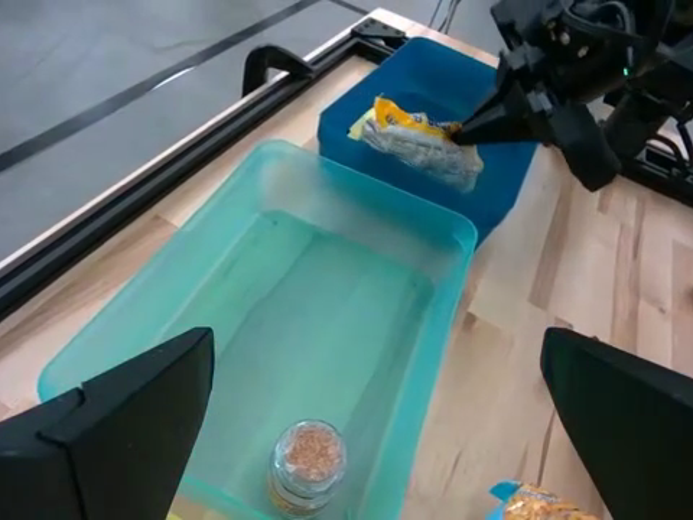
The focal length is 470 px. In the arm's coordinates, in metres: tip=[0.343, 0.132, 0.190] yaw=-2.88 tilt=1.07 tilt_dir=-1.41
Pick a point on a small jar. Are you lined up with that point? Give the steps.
Small jar: at (311, 454)
Going straight down, the gripper lands: below the picture
Error right in the picture ≈ 0.001 m
Error up in the picture ≈ 0.024 m
Picture right, in the arm's axes = (cos(yaw), sin(yaw)) = (cos(-2.88), sin(-2.88)) = (-0.966, -0.259)
Picture up, in the arm's axes = (-sin(yaw), cos(yaw)) = (0.259, -0.966)
Move = error right * picture right + error up * picture up = 0.001 * (-0.966, -0.259) + 0.024 * (0.259, -0.966) = (0.005, -0.023) m
Target = tip + move = (0.343, 0.132) + (0.005, -0.023) = (0.348, 0.109) m
Length of the move = sqrt(0.005^2 + (-0.023)^2) = 0.024 m
Lined up (within 0.02 m)? 0.024 >= 0.02, so no
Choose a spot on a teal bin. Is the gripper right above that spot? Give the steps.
Teal bin: at (314, 265)
Going straight down, the gripper lands: below the picture
Error right in the picture ≈ 0.005 m
Error up in the picture ≈ 0.197 m
Picture right, in the arm's axes = (cos(yaw), sin(yaw)) = (cos(-2.88), sin(-2.88)) = (-0.966, -0.259)
Picture up, in the arm's axes = (-sin(yaw), cos(yaw)) = (0.259, -0.966)
Move = error right * picture right + error up * picture up = 0.005 * (-0.966, -0.259) + 0.197 * (0.259, -0.966) = (0.046, -0.192) m
Target = tip + move = (0.343, 0.132) + (0.046, -0.192) = (0.389, -0.060) m
Length of the move = sqrt(0.046^2 + (-0.192)^2) = 0.197 m
Lined up (within 0.02 m)? 0.197 >= 0.02, so no
